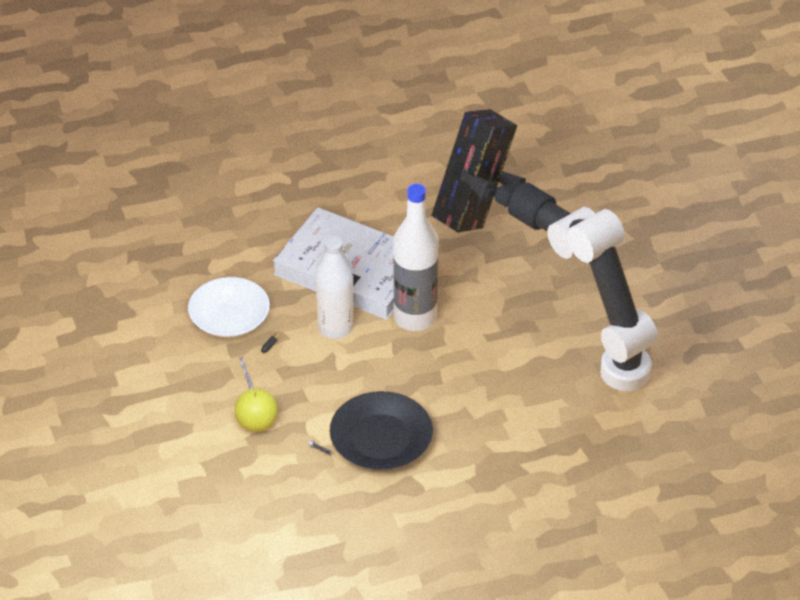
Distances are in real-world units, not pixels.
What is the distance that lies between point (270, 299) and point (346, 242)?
0.18m

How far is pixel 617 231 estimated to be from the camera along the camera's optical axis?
12.134ft

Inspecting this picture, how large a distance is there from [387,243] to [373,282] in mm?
101

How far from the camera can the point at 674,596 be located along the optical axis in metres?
3.51

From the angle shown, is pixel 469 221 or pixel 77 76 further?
pixel 77 76

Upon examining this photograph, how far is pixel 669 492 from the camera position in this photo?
3.66 meters

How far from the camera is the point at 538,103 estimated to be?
4336mm

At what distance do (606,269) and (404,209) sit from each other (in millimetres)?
547

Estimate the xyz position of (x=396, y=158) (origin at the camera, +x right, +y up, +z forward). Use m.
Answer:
(-0.007, 0.267, 4.225)

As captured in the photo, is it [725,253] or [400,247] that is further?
[725,253]

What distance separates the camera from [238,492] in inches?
144.00

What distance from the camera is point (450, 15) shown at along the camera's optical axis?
178.15 inches

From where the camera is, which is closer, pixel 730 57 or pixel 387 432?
pixel 387 432

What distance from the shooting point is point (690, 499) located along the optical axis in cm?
365.0

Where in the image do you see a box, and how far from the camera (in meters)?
(478,160), 3.893 meters

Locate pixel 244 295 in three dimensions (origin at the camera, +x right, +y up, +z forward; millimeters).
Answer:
(-274, 8, 3952)

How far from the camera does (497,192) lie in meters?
3.88

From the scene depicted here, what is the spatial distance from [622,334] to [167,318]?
80.4 cm
